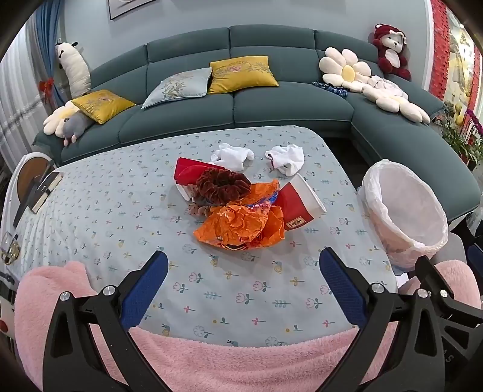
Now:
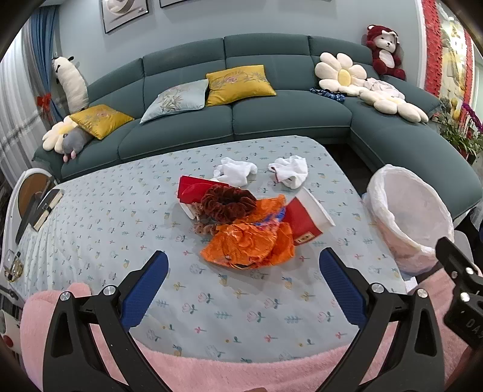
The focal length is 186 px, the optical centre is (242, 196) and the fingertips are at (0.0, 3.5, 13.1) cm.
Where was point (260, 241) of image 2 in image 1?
[251, 222]
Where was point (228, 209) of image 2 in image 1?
[222, 191]
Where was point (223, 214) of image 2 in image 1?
[218, 196]
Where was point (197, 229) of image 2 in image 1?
[192, 210]
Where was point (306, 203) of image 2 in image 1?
[299, 189]
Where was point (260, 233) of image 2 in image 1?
[251, 214]
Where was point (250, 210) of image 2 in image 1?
[244, 193]
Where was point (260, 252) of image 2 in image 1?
[251, 233]
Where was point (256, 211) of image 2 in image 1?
[250, 194]
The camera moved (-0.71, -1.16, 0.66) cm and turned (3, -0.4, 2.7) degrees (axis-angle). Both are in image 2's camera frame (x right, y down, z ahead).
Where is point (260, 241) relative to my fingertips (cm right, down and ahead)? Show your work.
Match in image 1: (251, 222)
Lens distortion: small
Without the rotation = (251, 222) rotated by (-3, 0.4, -2.7) degrees = (254, 232)
Parallax in y = 232 − 241 = -9 px, too small to triangulate
Depth ≈ 23.5 cm
Right of the camera = (x − centre x) × depth ÷ focal length = (260 − 242) × 23.5 ÷ 186 = 2.3 cm
Down from the camera = (y − centre y) × depth ÷ focal length = (241 − 196) × 23.5 ÷ 186 = 5.7 cm
Offset = (right, down, depth) − fingertips = (2.3, 5.7, 23.5) − (0.0, 3.5, 13.1) = (2.3, 2.2, 10.4) cm
If I closed now, would that point be between the fingertips? no
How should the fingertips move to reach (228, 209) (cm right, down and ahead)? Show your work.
Match in image 1: (222, 191)
Lens distortion: small
Without the rotation = (222, 191) rotated by (-3, 0.4, -2.7) degrees = (223, 202)
Parallax in y = 202 − 209 = -7 px, too small to triangulate
Depth ≈ 28.6 cm
Right of the camera = (x − centre x) × depth ÷ focal length = (228 − 242) × 28.6 ÷ 186 = -2.2 cm
Down from the camera = (y − centre y) × depth ÷ focal length = (209 − 196) × 28.6 ÷ 186 = 2.0 cm
Offset = (right, down, depth) − fingertips = (-2.2, 2.0, 28.6) − (0.0, 3.5, 13.1) = (-2.2, -1.5, 15.5) cm
If I closed now, would that point be between the fingertips? no
